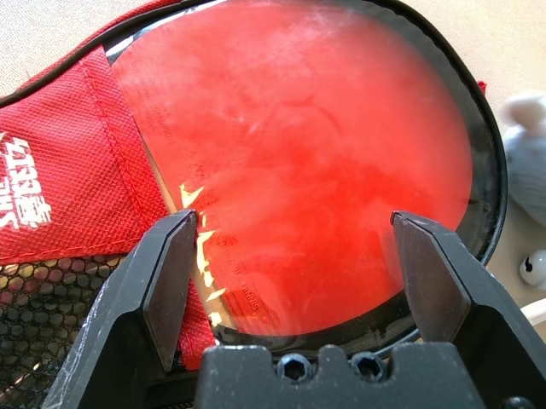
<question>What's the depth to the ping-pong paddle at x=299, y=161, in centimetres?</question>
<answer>Around 13.8 cm.</answer>
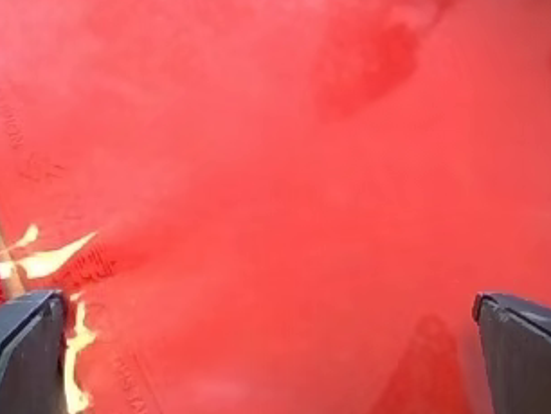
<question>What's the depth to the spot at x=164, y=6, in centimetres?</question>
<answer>Around 14.7 cm.</answer>
